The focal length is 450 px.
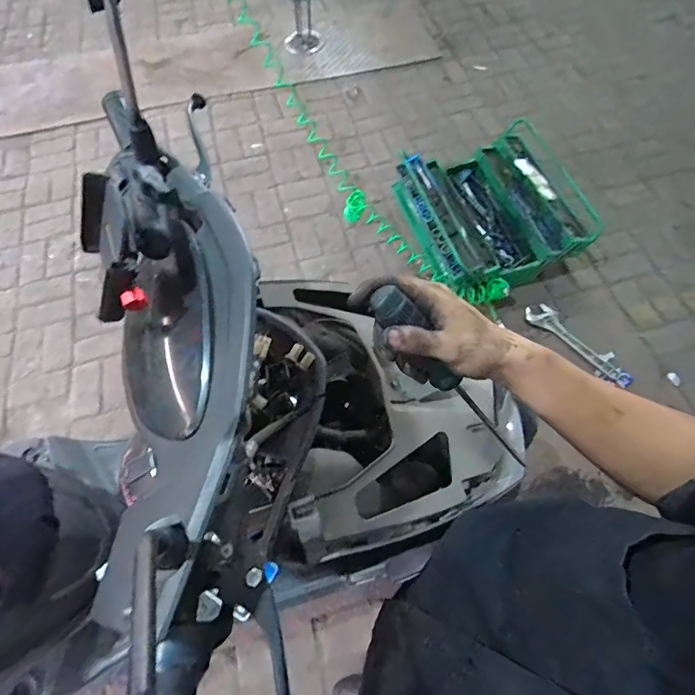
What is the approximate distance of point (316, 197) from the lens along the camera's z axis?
6.171 feet

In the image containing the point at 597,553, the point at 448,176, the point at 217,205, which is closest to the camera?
the point at 597,553

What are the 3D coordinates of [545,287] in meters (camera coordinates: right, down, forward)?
(0.666, -0.202, 1.519)

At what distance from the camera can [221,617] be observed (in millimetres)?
310

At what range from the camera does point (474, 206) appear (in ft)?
5.638

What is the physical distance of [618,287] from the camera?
1482 millimetres

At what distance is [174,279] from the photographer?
0.387m

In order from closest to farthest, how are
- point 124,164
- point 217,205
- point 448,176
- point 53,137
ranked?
point 217,205 < point 124,164 < point 448,176 < point 53,137

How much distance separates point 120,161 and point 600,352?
1417 millimetres

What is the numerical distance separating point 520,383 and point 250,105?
223.0 cm

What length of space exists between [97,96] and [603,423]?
2671mm

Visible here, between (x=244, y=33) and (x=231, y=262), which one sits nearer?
(x=231, y=262)

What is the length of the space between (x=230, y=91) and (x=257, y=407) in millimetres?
2342

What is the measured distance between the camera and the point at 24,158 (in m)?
2.031

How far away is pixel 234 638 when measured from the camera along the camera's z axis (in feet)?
3.685

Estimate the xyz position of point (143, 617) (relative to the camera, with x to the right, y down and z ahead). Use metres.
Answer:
(-0.083, 0.110, 0.184)

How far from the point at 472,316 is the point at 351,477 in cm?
27.5

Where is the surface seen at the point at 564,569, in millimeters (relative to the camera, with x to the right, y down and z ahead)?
(133, 136, 276)

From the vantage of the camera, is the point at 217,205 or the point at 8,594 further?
the point at 8,594

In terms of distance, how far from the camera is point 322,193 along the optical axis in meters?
1.892

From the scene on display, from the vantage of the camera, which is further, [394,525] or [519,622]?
[394,525]

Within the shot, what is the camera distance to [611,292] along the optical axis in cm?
148.5

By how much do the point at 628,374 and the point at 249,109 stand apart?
1.966m
